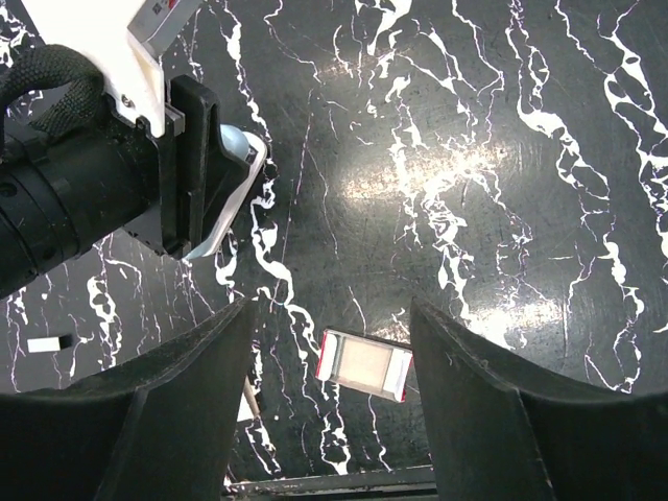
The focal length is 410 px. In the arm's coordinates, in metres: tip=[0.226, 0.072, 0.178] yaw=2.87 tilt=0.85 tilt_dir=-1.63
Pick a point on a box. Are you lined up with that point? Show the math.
Box: pixel (364, 365)
Where the gripper would land, going straight down: (383, 271)
Error right in the image ~ -0.014 m
Error up in the image ~ -0.072 m
Image right, in the arm's axes = (cos(yaw), sin(yaw)) = (cos(2.87), sin(2.87)) = (-0.963, 0.268)
Image up, in the arm's axes = (-sin(yaw), cos(yaw)) = (-0.268, -0.963)
Move = error right * image right + error up * image up = -0.014 * (-0.963, 0.268) + (-0.072) * (-0.268, -0.963) = (0.033, 0.066) m
New position = tip + move = (0.226, 0.072) + (0.033, 0.066) = (0.259, 0.138) m
Distance to move = sqrt(0.033**2 + 0.066**2) = 0.074 m
Lined up (within 0.02 m)? 0.074 >= 0.02, so no
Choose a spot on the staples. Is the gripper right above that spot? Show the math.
Staples: pixel (47, 342)
Where the gripper would land, going straight down: (383, 271)
Error right in the image ~ -0.310 m
Error up in the image ~ -0.072 m
Image right, in the arm's axes = (cos(yaw), sin(yaw)) = (cos(2.87), sin(2.87)) = (-0.963, 0.268)
Image up, in the arm's axes = (-sin(yaw), cos(yaw)) = (-0.268, -0.963)
Move = error right * image right + error up * image up = -0.310 * (-0.963, 0.268) + (-0.072) * (-0.268, -0.963) = (0.318, -0.014) m
New position = tip + move = (0.226, 0.072) + (0.318, -0.014) = (0.544, 0.058) m
Distance to move = sqrt(0.318**2 + (-0.014)**2) = 0.318 m
Lined up (within 0.02 m)? 0.318 >= 0.02, so no
